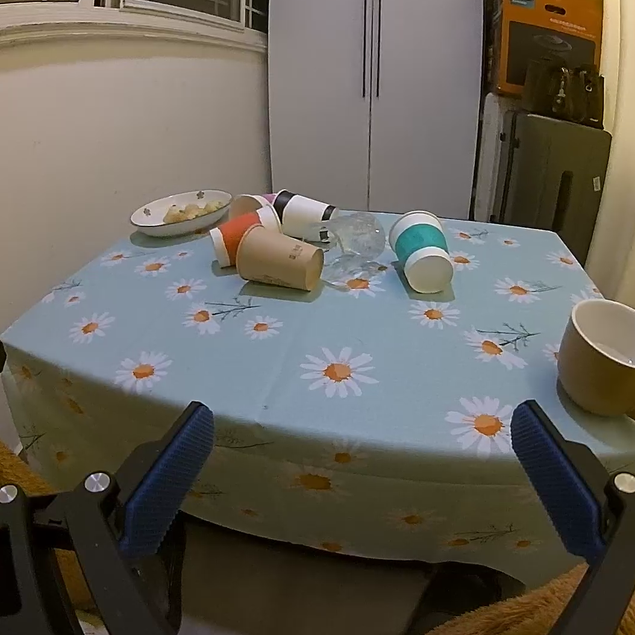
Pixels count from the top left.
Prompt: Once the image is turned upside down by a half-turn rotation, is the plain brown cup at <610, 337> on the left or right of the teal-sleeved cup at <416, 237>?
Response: Left.

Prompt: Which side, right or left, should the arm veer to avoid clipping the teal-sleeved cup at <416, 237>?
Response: Left.

